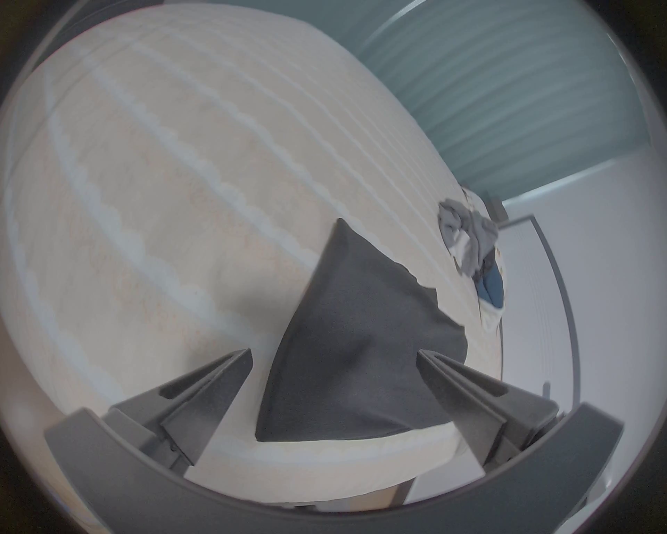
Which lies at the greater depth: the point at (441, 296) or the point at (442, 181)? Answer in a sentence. Checking the point at (441, 296) against the point at (442, 181), the farther from the camera turns out to be the point at (442, 181).
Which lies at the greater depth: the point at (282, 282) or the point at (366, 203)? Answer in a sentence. Checking the point at (282, 282) against the point at (366, 203), the farther from the camera turns out to be the point at (366, 203).
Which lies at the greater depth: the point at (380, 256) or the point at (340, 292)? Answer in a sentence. Checking the point at (380, 256) against the point at (340, 292), the farther from the camera turns out to be the point at (380, 256).
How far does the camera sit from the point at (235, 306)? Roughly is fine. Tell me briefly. The camera depth at the point at (235, 306) is 0.11 m.
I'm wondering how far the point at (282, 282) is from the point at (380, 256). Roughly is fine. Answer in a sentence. The distance from the point at (380, 256) to the point at (282, 282) is 0.11 m.
